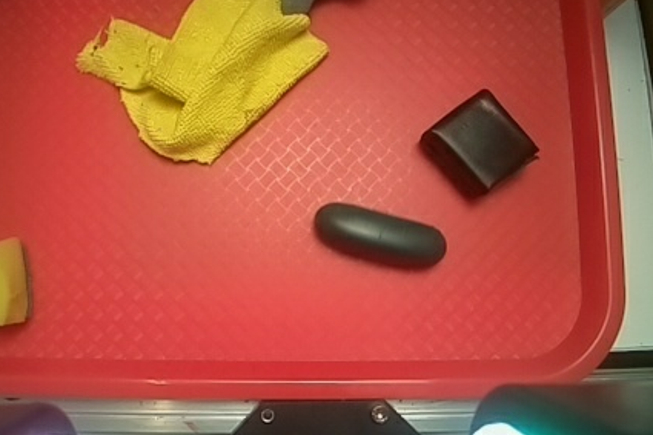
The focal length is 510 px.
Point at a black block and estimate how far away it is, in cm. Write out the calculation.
Location: (480, 143)
Endpoints: (450, 112), (506, 177)
Size in pixels = sqrt((506 - 450)**2 + (177 - 112)**2) = 86 px
True size ~ 4.8 cm
Distance from the camera = focal length * true size / size in pixels = 510 * 4.8 / 86 = 28.5 cm
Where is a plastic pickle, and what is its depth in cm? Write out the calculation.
Location: (380, 235)
Endpoints: (313, 219), (444, 255)
Size in pixels = sqrt((444 - 313)**2 + (255 - 219)**2) = 136 px
True size ~ 7.7 cm
Distance from the camera = focal length * true size / size in pixels = 510 * 7.7 / 136 = 28.9 cm
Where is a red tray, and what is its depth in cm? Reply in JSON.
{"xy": [255, 348], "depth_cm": 29.5}
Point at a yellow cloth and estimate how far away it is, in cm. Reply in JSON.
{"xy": [206, 71], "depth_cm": 28.6}
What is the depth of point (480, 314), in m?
0.29
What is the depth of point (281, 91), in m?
0.30
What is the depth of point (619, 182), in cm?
30.3
